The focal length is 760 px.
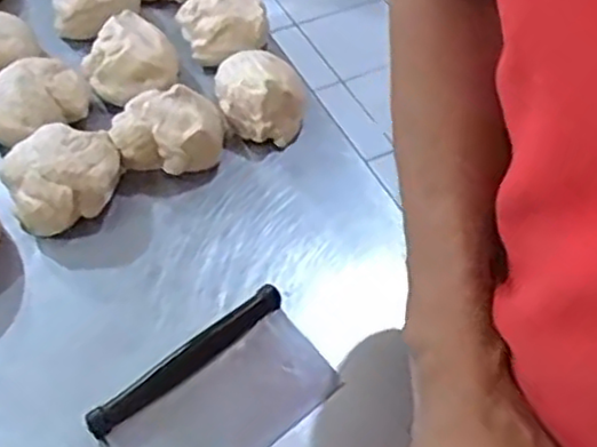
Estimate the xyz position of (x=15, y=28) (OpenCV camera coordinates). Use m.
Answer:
(-0.298, -0.207, 0.789)

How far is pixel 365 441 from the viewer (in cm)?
53.9

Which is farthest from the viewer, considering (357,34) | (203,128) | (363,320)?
(357,34)

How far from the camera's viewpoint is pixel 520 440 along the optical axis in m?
0.42

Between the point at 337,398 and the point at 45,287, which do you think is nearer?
the point at 337,398

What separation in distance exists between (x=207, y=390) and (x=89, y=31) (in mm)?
450

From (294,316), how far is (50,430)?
192mm

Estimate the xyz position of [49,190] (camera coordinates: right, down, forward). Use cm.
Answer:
(-20.3, -2.8, 62.5)

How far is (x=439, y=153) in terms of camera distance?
0.44 metres

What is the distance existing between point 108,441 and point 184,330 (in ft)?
0.33

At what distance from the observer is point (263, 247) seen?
64.3 centimetres

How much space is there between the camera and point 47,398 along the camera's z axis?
0.56 m

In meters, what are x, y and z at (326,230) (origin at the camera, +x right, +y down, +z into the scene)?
(0.024, 0.005, 0.651)

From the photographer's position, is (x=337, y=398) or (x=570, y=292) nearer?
(x=570, y=292)

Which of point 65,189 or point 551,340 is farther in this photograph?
point 65,189

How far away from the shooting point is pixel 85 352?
0.59 metres

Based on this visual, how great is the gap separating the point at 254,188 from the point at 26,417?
0.26 meters

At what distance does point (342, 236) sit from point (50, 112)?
0.30 metres

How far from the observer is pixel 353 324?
1.987 feet

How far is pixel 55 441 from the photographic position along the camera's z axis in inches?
21.37

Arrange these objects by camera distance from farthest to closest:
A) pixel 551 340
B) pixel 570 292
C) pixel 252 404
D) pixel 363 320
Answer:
pixel 363 320, pixel 252 404, pixel 551 340, pixel 570 292

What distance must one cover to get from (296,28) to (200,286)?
60.38 inches

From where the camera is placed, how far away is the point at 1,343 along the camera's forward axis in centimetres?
59.6
